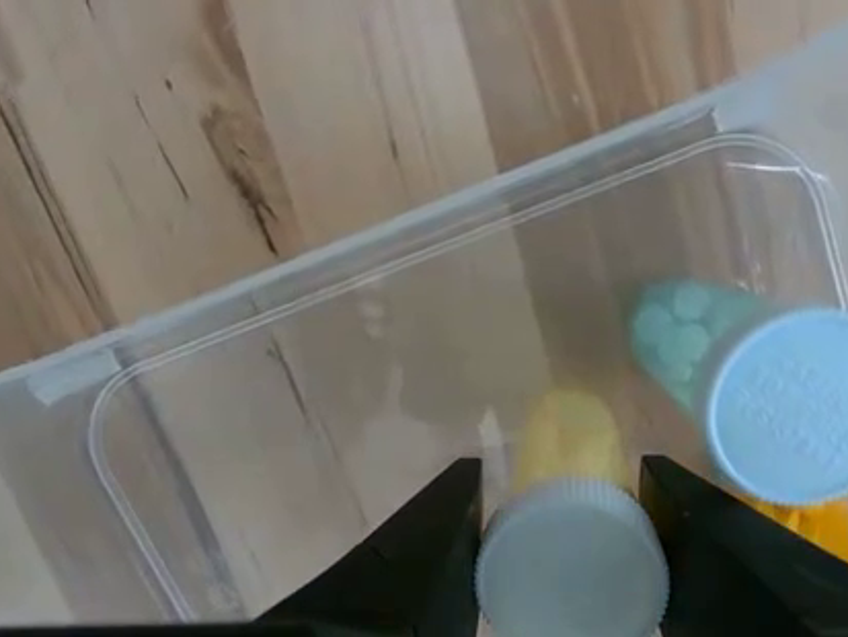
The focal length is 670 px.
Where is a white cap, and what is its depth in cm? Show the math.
Position in the image: (571, 586)
Endpoints: (481, 603), (657, 545)
Size in the image = √((657 − 481)² + (603 − 545)²) = 185 px
True size ≈ 2.4 cm
Distance = focal length × true size / size in the image = 670 × 2.4 / 185 = 8.7 cm
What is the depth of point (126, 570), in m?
0.162
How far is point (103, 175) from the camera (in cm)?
13.9
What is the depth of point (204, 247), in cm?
14.3
